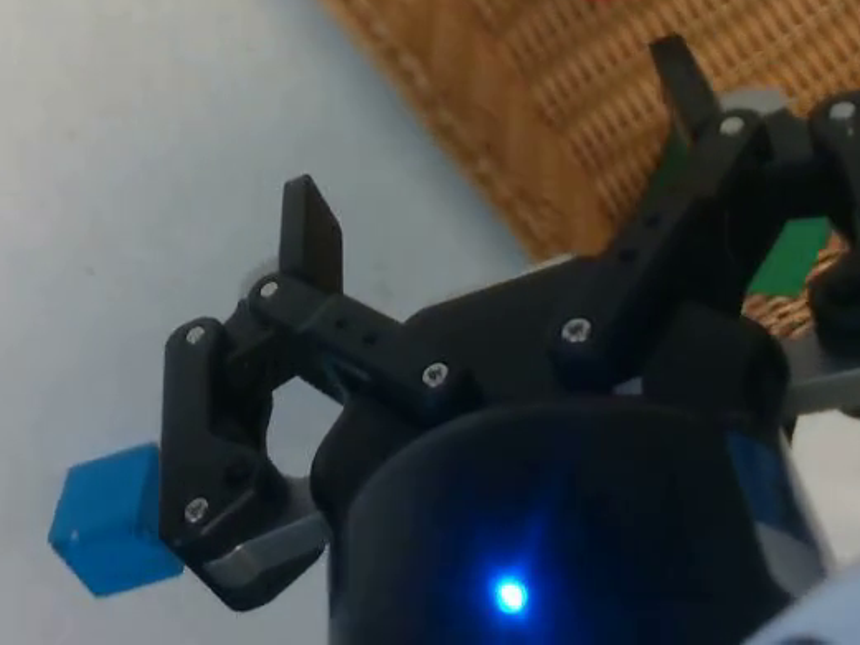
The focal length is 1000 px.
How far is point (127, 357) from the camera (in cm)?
48.8
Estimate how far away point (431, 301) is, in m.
0.470
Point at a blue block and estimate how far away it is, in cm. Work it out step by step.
Position in the image: (103, 533)
Opposite edges: (96, 460), (124, 589)
Size in the image = √((124 − 96)² + (589 − 460)²) = 132 px
Actual size ≈ 6.6 cm
Depth = focal length × actual size ÷ size in the image = 1000 × 6.6 ÷ 132 = 50.0 cm
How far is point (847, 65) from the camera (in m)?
0.385
